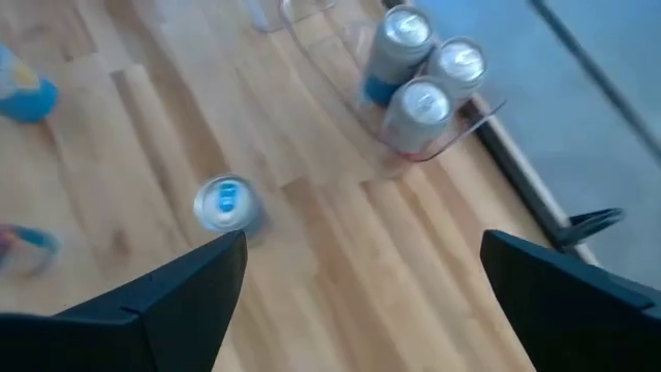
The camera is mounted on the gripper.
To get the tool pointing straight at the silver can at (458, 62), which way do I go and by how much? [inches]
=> 4.6 in right / 2.1 in up
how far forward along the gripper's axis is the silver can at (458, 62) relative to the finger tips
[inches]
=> 11.1 in
